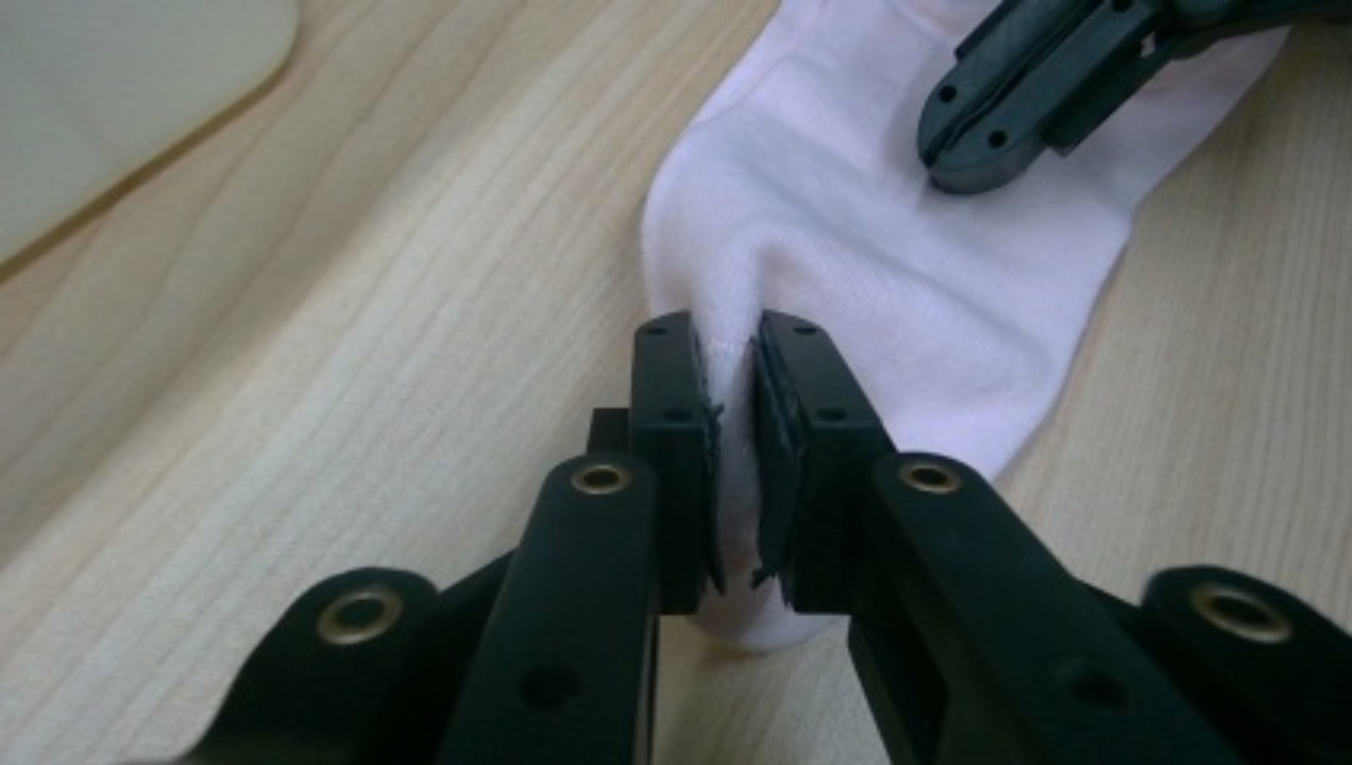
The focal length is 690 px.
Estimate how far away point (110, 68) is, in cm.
11.3
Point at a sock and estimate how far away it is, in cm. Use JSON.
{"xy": [801, 221], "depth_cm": 10.8}
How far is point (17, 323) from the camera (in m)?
0.12
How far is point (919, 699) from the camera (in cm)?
6.6
